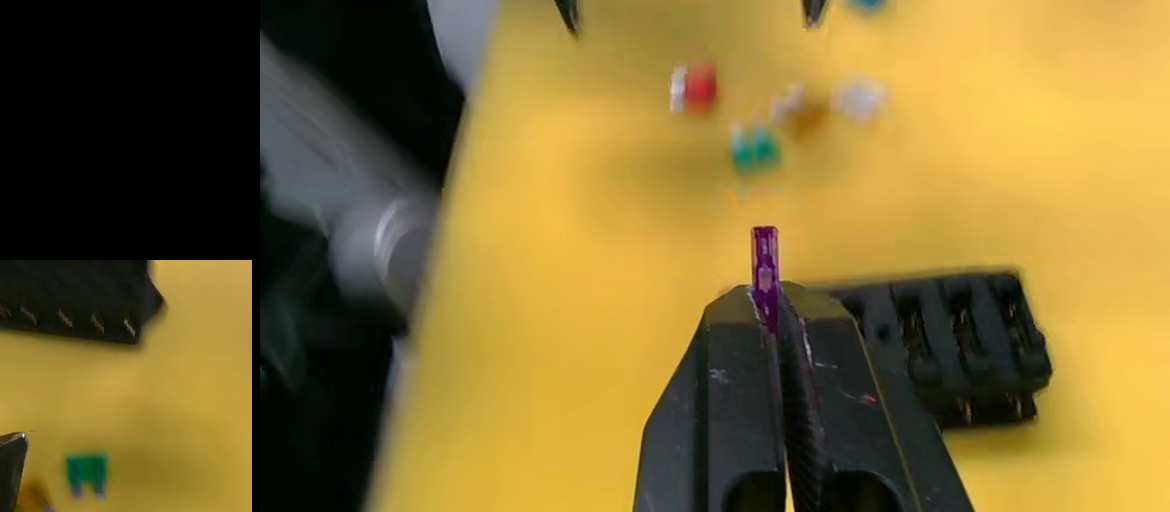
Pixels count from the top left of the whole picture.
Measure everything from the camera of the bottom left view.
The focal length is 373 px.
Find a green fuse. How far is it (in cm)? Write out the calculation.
Pixel: (85, 472)
Edges: (67, 475), (107, 475)
Size in the image = 107 - 67 = 40 px
Real size ≈ 1.8 cm
Distance from the camera = focal length * real size / size in the image = 373 * 1.8 / 40 = 16.8 cm
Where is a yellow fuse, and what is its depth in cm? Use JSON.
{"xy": [35, 503], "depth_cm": 15.3}
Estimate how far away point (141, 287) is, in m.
0.173
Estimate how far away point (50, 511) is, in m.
0.153
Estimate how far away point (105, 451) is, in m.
0.168
